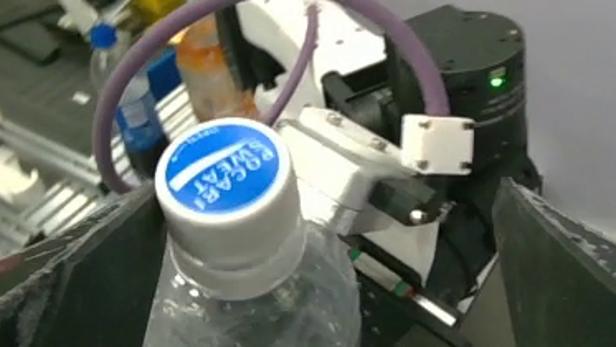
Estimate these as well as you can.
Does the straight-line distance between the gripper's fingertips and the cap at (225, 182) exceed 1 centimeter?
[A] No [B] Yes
B

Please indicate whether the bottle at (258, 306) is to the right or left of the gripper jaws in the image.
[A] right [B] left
B

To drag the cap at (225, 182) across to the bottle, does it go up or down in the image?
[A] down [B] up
A

